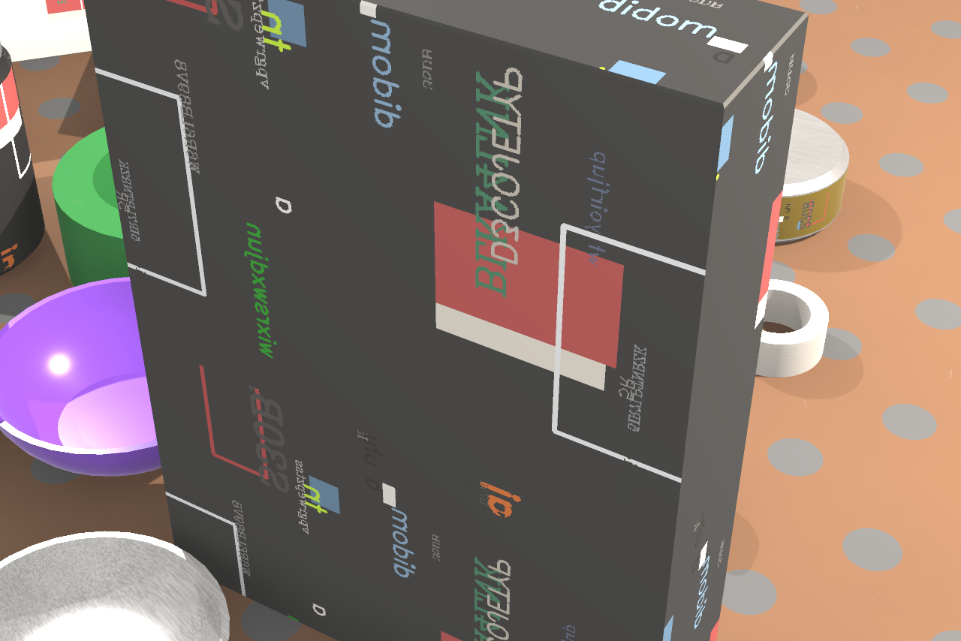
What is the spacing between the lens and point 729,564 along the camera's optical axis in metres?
0.62

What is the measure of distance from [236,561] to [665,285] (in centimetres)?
25.1

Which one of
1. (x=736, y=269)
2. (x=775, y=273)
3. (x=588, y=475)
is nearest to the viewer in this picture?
(x=736, y=269)

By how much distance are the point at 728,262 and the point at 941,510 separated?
0.896 feet

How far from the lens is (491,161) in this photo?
42.3cm

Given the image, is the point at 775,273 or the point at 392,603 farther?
the point at 775,273

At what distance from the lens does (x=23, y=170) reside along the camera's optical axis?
75.2 cm

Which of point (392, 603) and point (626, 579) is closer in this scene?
point (626, 579)

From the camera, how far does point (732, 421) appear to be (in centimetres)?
48.3

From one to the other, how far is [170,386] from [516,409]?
0.483ft

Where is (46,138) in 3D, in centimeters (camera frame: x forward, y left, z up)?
(86.6, 23.6, 9.9)

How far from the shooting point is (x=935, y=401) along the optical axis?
0.70 m

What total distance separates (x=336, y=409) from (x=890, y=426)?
11.12 inches

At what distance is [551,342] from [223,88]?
120mm

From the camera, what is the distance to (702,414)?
1.473ft

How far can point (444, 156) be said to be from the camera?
43.1 centimetres

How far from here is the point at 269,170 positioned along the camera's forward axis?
18.49 inches

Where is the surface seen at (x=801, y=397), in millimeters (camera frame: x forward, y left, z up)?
(702, -142, -34)

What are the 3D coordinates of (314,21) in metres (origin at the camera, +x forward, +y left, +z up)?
(0.428, 0.045, 0.080)

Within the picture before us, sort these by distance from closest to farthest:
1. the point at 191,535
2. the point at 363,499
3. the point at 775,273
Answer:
the point at 363,499 → the point at 191,535 → the point at 775,273

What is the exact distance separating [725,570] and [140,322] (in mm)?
218

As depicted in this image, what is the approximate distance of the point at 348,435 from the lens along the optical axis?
20.49 inches
